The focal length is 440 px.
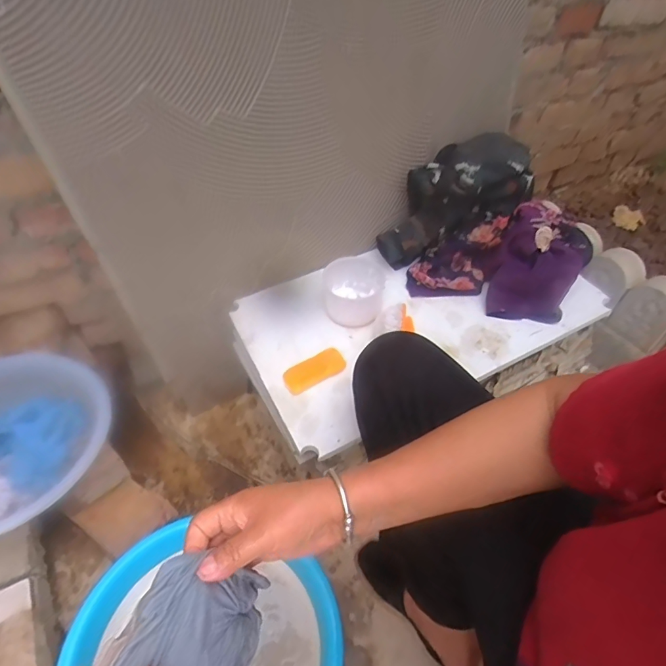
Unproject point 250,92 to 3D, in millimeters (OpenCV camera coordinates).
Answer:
(-117, -341, 626)

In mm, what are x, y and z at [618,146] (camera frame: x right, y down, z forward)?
(835, -547, 1291)

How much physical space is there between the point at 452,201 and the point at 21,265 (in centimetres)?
72.1

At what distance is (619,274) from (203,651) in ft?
2.848

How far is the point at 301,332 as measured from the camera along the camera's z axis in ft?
2.424

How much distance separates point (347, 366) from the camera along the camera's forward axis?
703mm

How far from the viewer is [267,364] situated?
710 millimetres

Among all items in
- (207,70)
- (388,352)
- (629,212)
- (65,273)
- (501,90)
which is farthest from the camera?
(629,212)

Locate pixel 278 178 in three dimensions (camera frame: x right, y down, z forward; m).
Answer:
(-0.091, -0.255, 0.729)

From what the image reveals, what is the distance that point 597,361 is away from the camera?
875 millimetres

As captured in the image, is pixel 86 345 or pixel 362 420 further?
pixel 86 345

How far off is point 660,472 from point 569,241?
2.259 ft

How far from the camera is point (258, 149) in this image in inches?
26.98

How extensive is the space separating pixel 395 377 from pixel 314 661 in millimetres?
451

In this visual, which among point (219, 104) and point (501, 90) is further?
point (501, 90)

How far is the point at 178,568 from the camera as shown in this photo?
0.325 m

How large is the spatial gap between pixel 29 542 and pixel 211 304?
45.0 cm

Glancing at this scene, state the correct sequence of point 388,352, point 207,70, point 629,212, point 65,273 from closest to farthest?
point 388,352
point 207,70
point 65,273
point 629,212

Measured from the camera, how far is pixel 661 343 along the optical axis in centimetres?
79.7

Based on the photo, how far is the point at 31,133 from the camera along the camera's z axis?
1.745 ft

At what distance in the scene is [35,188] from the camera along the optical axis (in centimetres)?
62.8

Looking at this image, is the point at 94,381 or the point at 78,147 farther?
the point at 94,381

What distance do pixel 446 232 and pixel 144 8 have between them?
0.558 metres
